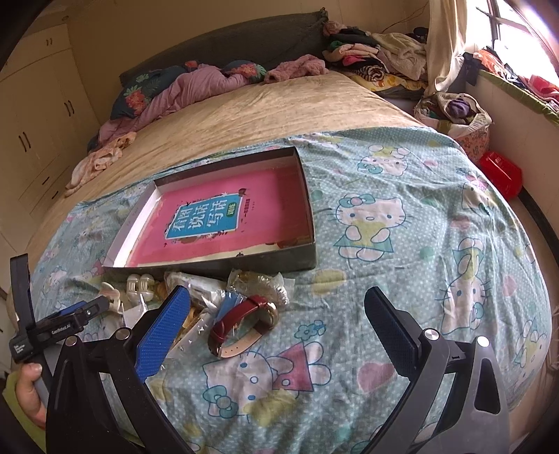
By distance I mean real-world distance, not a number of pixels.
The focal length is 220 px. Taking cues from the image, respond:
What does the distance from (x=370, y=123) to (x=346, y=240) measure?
16.20 inches

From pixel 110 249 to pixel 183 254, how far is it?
132 millimetres

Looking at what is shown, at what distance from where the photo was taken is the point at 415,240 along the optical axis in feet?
0.717

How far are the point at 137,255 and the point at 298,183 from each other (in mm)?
289

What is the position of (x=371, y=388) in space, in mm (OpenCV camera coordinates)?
(79, 135, 132)

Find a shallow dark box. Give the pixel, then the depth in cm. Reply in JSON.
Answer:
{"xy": [217, 264], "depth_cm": 21.4}

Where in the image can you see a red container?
(501, 175)

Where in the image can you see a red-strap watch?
(245,325)

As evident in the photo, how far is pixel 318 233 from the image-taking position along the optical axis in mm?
259

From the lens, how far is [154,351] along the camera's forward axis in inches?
2.74

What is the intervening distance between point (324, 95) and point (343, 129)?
383mm

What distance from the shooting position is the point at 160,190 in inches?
15.92

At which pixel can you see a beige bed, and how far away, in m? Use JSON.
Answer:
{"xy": [245, 115], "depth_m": 0.676}

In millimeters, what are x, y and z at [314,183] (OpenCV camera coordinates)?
(58, -71, 327)

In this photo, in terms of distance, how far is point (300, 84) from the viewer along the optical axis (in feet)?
3.135

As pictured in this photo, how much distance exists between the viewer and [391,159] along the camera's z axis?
348mm

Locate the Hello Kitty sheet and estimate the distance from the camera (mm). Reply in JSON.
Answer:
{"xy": [402, 244], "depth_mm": 218}

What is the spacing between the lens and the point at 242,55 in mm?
1406

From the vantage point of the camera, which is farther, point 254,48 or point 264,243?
point 254,48

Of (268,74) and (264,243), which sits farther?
(268,74)

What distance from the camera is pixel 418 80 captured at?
3.320 feet

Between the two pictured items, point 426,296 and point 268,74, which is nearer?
point 426,296
